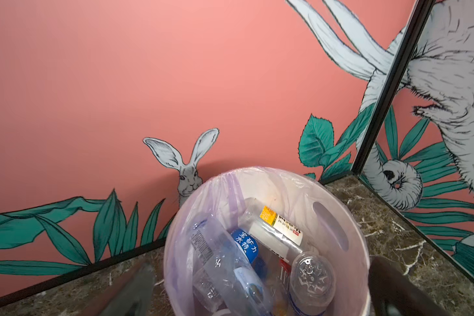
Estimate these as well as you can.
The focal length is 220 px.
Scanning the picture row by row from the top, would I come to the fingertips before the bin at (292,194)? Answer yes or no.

No

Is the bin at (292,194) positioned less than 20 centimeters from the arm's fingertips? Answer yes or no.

No

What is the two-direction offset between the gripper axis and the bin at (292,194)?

6.5 centimeters right; 16.9 centimeters down

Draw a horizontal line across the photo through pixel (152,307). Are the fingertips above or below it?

Above

